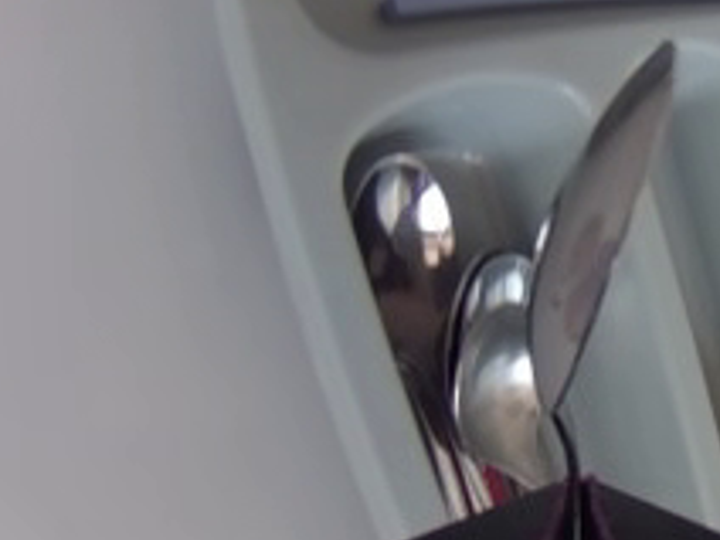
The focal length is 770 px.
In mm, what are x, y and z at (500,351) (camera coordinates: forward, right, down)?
(158, 29, 17)

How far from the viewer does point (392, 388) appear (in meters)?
0.137

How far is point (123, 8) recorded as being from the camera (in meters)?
0.157

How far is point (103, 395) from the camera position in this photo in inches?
5.82

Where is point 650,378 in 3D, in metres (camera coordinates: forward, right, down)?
(0.158, 0.063, 0.024)

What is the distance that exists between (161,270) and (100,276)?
1.3cm

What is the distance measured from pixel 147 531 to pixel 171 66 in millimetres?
95

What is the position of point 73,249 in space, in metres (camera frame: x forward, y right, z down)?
(0.149, -0.059, -0.004)

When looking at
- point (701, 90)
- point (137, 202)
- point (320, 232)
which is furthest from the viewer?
point (701, 90)

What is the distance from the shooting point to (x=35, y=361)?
143 millimetres

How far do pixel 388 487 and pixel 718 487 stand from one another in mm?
79

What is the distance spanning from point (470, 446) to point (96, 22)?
12.0 centimetres

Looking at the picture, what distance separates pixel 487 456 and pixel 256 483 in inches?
1.94

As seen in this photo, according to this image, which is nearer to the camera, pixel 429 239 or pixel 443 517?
pixel 443 517

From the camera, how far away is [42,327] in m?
0.144

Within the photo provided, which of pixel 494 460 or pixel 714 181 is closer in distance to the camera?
pixel 494 460

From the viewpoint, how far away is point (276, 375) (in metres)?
0.162

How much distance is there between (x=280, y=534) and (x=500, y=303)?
0.069 metres

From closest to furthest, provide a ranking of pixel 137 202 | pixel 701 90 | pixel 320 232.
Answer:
pixel 320 232
pixel 137 202
pixel 701 90

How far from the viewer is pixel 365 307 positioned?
13.6 cm

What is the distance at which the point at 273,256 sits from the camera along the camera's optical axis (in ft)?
0.542

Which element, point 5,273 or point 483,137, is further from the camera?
point 483,137

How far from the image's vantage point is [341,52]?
0.137 metres
